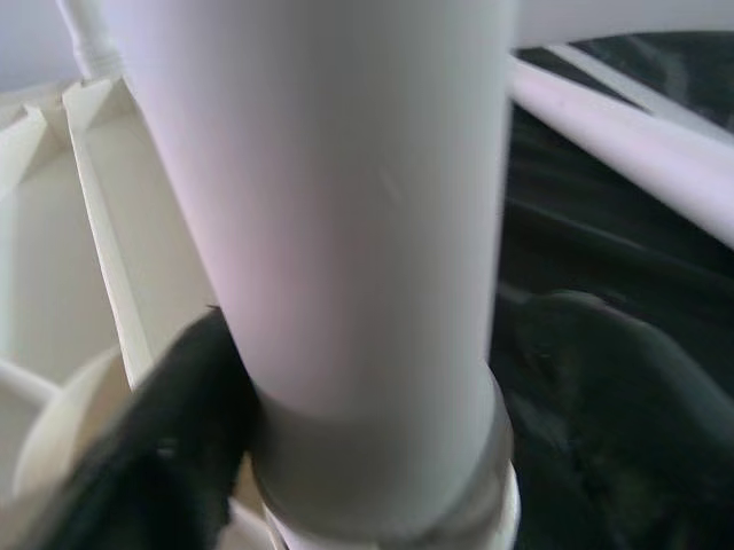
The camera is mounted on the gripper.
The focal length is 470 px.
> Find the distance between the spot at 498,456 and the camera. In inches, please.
3.2 in.
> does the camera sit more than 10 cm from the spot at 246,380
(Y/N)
N.
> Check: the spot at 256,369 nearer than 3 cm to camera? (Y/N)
N.
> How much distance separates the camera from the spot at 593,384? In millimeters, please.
67 mm.
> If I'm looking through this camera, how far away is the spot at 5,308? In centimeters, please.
19.9 cm.
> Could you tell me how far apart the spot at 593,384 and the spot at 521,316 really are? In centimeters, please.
2.0 cm.
